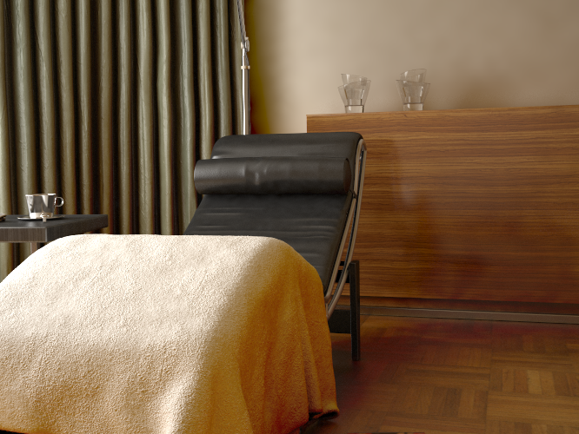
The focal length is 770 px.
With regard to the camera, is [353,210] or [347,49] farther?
[347,49]

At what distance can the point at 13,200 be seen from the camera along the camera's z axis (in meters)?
3.26

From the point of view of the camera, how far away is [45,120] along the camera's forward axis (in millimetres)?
3266

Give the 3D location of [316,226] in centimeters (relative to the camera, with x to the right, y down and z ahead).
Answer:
(9, 3, 260)

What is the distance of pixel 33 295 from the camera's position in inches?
64.0

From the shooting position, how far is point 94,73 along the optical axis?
346 cm

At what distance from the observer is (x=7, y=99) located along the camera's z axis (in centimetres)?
324

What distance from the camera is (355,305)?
2.65m

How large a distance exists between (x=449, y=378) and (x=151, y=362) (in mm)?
1312

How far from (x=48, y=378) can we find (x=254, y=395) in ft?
1.33

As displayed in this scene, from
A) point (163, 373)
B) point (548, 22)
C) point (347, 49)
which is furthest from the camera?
point (347, 49)

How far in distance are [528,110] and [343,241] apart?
1.14 meters

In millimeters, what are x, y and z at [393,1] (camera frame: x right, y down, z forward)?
(507, -1056, 3733)

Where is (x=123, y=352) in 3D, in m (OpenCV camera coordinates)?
(-0.31, 0.25, 1.43)

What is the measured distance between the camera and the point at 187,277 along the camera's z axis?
1.62 meters

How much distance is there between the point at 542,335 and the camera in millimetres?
3022

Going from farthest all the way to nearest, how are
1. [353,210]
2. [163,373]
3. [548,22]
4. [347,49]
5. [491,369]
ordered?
[347,49]
[548,22]
[353,210]
[491,369]
[163,373]

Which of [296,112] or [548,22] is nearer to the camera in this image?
[548,22]

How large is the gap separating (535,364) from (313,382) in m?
1.08

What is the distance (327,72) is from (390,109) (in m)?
0.37

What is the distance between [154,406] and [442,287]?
2.15m

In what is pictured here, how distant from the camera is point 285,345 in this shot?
174cm

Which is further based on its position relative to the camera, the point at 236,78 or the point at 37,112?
the point at 236,78
